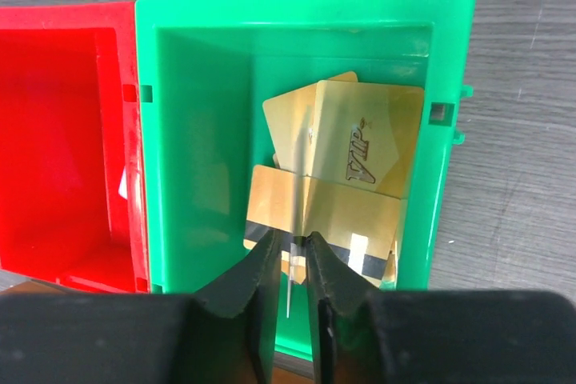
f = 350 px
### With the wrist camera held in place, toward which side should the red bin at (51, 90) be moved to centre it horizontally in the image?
Right.

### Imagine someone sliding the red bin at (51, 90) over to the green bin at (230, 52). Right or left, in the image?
Right.

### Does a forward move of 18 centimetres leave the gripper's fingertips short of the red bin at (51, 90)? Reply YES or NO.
NO.

